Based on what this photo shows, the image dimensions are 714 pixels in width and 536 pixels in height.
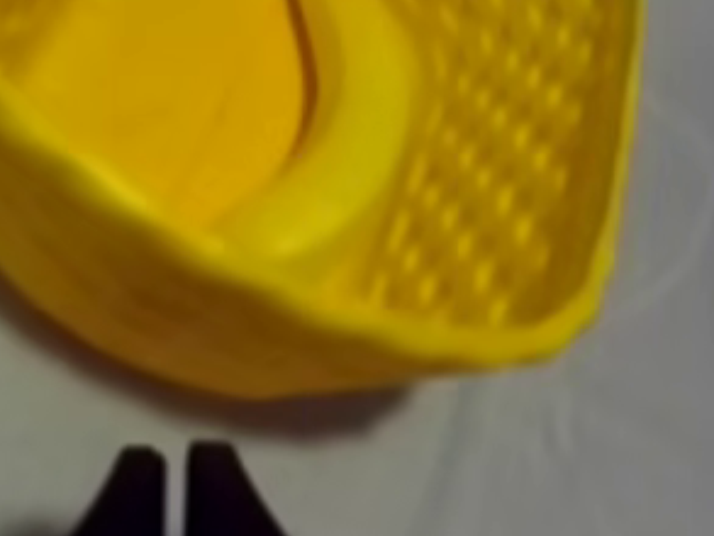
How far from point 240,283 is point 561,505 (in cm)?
19.7

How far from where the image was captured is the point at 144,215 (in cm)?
16.5

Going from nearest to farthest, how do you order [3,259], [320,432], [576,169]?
1. [3,259]
2. [576,169]
3. [320,432]

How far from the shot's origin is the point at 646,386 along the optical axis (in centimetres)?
36.8

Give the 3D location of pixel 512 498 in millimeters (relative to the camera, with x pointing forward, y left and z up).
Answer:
(315, -54, -78)

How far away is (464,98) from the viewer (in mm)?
337

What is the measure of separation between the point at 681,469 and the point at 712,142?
17.9 cm

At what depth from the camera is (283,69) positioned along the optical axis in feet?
1.080

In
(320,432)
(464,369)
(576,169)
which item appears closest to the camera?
(464,369)

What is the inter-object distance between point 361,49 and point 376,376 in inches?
6.54

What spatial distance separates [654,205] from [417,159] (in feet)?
0.459

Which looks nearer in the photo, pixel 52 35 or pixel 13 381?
pixel 13 381

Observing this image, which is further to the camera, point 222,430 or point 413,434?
point 413,434

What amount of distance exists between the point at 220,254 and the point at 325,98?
0.496ft

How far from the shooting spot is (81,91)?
28.6cm

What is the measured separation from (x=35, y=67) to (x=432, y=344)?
0.162 m

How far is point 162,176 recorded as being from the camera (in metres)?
0.289

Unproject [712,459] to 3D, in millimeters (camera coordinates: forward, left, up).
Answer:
(375, -152, -78)

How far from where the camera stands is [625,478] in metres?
0.344

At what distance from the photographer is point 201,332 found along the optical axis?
0.204 metres

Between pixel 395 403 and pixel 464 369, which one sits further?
pixel 395 403

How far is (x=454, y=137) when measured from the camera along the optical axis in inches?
12.87

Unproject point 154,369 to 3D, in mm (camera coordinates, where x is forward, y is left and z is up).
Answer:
(247, 54, -27)
